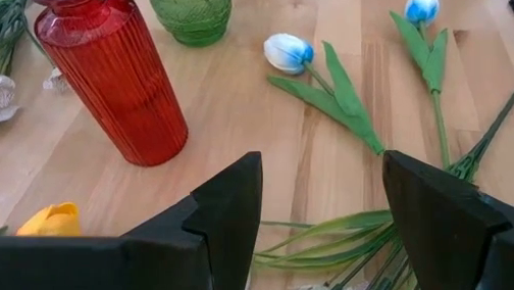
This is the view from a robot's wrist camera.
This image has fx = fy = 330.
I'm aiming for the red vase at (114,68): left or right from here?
Left, that's it.

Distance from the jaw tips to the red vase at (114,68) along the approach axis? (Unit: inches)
Approx. 3.1 inches.

